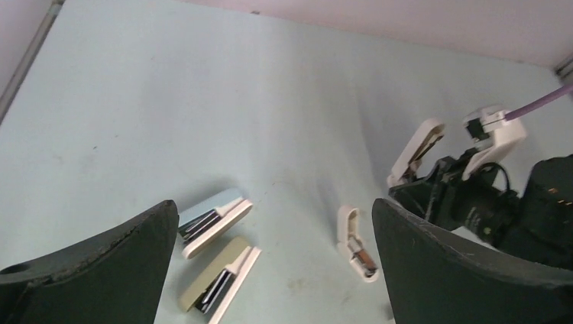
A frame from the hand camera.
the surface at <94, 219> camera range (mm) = 389
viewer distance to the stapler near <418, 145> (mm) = 420
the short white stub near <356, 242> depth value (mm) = 431
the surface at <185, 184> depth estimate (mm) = 440
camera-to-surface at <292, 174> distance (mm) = 488
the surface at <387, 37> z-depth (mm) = 748
